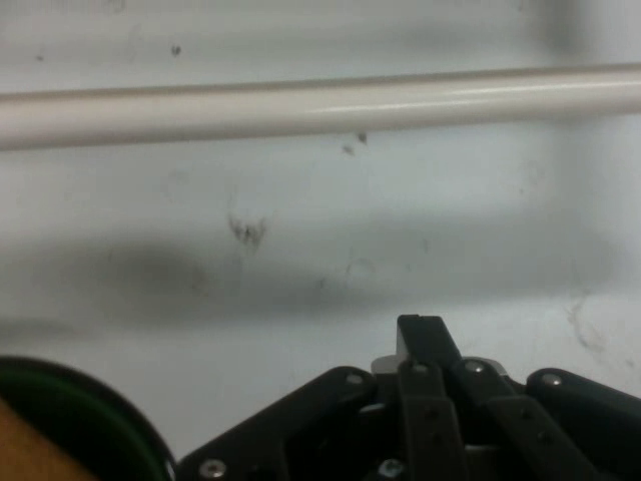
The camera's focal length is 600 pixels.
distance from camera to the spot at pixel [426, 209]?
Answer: 32.6cm.
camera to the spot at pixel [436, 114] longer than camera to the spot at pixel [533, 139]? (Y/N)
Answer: N.
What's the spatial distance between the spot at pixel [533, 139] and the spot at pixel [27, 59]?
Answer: 28.8cm.
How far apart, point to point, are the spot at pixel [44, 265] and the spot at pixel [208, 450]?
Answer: 22.6cm.
